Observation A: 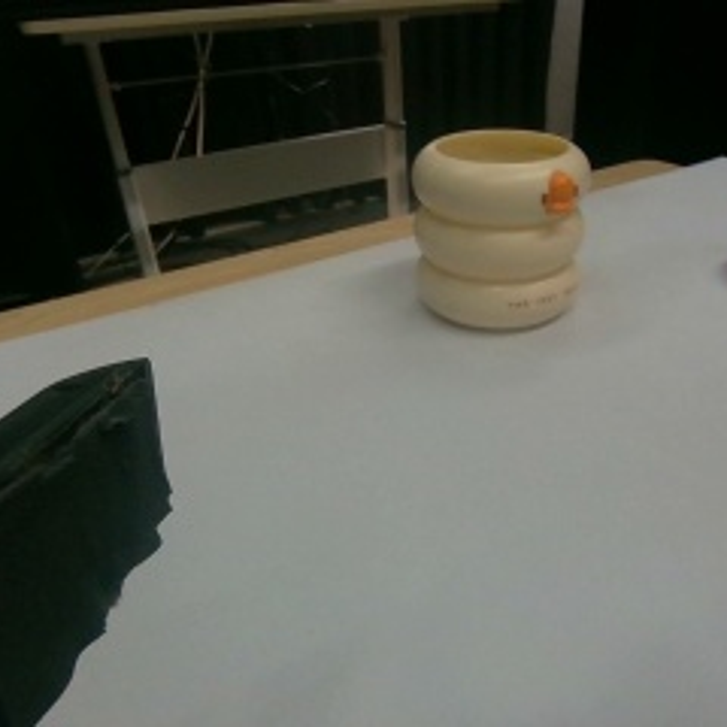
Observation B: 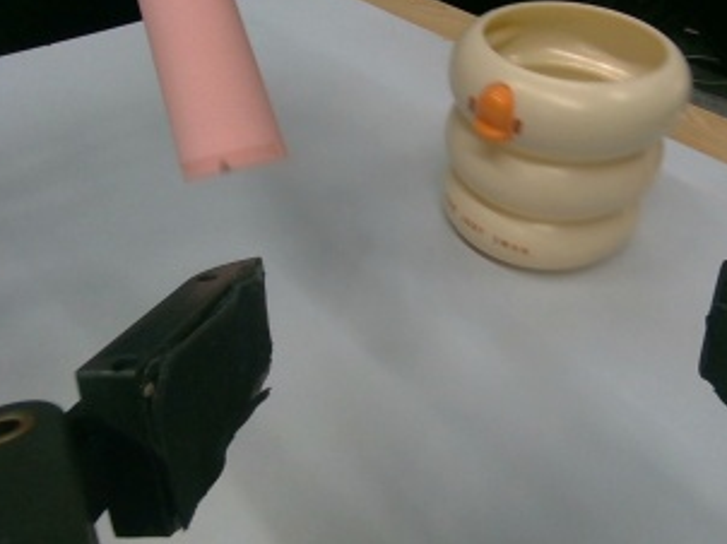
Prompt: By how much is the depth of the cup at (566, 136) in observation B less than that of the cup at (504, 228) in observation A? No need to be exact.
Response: 16 centimeters

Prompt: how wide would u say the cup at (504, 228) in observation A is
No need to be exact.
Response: approx. 9 centimeters

